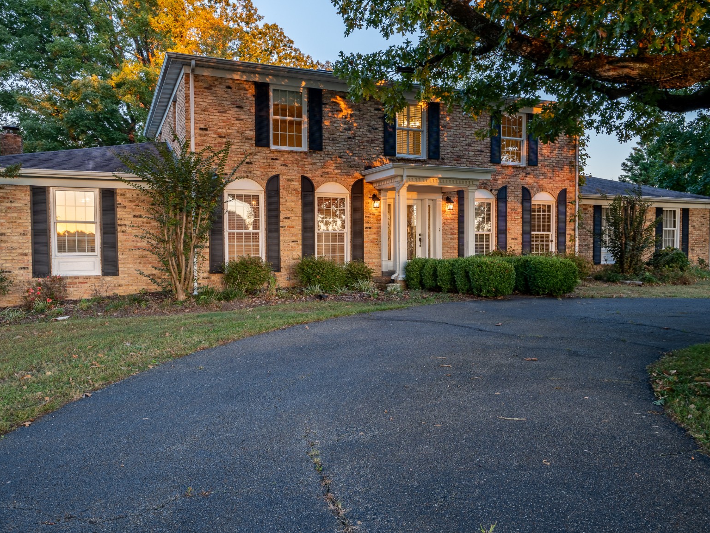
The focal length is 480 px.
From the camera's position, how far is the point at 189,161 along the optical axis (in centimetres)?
1132

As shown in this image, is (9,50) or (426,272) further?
(9,50)

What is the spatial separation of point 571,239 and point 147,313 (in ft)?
46.8

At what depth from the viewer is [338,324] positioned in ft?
28.5

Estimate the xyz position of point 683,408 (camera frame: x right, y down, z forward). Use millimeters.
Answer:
(2849, 1229, 4099)

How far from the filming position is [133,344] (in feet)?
23.4

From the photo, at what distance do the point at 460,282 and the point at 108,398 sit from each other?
30.1 feet

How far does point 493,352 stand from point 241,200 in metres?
8.97

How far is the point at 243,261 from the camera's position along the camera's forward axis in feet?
42.0

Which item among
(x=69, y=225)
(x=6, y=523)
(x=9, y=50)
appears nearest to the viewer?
(x=6, y=523)

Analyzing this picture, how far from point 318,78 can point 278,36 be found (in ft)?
39.8

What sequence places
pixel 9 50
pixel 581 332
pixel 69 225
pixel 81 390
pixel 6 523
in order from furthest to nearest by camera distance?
pixel 9 50, pixel 69 225, pixel 581 332, pixel 81 390, pixel 6 523

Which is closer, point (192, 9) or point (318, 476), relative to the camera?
point (318, 476)

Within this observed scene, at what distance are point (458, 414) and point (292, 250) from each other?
394 inches

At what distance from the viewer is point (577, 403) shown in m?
4.35

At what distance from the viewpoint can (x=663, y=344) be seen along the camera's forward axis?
6.76 metres

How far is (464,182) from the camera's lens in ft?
46.1

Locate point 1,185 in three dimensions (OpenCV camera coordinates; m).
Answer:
(-8.27, -1.90, 11.63)

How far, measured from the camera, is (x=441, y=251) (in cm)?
1547

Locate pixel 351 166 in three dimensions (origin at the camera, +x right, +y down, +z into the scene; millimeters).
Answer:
(-97, -2915, 14252)

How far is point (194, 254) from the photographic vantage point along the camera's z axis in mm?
11946

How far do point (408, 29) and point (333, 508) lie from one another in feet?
27.8
